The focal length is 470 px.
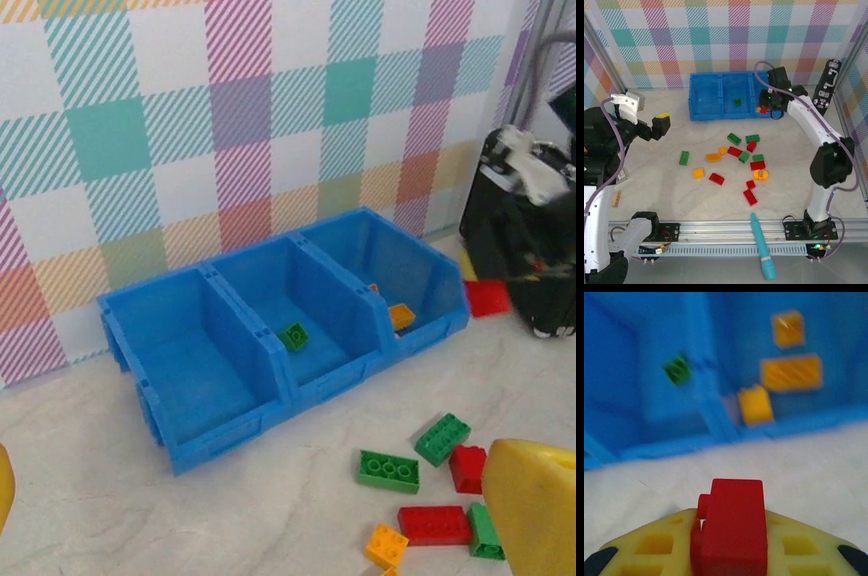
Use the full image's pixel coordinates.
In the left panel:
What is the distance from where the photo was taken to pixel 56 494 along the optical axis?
1.643 ft

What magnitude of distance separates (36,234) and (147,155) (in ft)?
0.55

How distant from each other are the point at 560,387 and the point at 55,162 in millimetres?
698

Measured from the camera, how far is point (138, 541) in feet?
1.53

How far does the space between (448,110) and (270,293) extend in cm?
43.6

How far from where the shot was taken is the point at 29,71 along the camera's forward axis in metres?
0.46

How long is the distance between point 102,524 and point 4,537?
0.334 feet

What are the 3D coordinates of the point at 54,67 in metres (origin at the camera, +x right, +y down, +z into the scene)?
(-0.244, -0.230, 0.469)

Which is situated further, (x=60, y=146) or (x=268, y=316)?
(x=268, y=316)

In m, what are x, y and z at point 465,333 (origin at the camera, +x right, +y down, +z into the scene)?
(0.263, 0.069, 0.732)

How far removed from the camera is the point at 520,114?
89.4cm

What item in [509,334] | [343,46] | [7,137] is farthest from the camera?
[509,334]

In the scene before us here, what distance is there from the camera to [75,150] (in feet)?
1.72

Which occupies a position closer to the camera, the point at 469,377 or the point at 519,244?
the point at 519,244

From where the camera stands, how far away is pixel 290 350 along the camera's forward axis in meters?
0.68

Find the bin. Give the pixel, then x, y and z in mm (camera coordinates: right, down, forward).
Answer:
(227, 432), at (-67, 159, 513)

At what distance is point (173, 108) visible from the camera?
0.56 metres

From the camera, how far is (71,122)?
1.659ft
